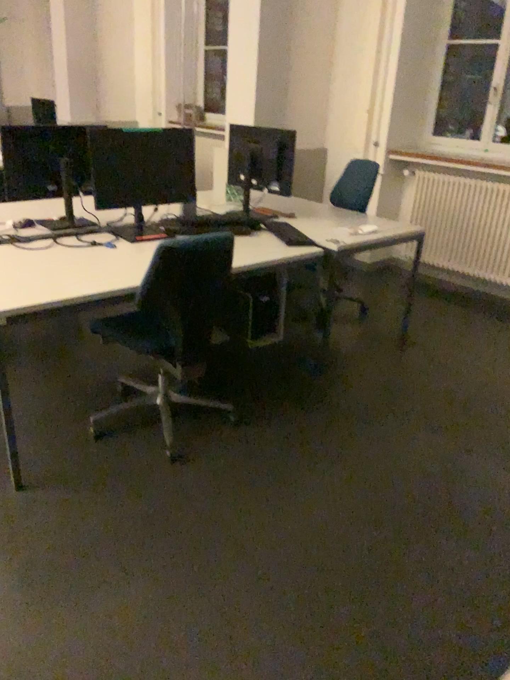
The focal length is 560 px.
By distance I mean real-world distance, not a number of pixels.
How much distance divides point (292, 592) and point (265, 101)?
3705 millimetres

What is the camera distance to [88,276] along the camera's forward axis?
2254 mm

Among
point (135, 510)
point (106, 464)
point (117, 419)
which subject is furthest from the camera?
point (117, 419)

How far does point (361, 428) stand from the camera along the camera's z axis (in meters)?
2.69

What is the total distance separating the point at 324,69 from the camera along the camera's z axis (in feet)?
15.3

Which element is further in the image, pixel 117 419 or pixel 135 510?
pixel 117 419

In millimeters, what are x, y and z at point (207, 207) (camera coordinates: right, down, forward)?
(-294, -787, 3543)

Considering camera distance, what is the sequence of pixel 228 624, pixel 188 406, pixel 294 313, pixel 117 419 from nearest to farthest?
1. pixel 228 624
2. pixel 117 419
3. pixel 188 406
4. pixel 294 313

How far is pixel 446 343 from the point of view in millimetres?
3664

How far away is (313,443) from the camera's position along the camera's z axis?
255 cm

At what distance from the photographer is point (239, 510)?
2.12m

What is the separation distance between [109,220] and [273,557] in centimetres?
200

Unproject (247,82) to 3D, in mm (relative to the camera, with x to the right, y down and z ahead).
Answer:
(-54, -1950, 4398)

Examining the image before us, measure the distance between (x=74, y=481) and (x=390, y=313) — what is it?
2592 mm

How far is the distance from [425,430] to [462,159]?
2700mm

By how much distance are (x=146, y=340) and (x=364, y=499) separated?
112 centimetres

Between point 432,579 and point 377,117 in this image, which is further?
point 377,117

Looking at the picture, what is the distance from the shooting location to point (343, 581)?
1827 millimetres

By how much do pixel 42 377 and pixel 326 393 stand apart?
1.50 metres

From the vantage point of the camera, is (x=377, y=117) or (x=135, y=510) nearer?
(x=135, y=510)

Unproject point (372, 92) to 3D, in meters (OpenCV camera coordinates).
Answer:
(0.96, -1.95, 4.59)

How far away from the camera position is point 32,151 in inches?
109

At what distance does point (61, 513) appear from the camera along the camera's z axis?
2.06 meters
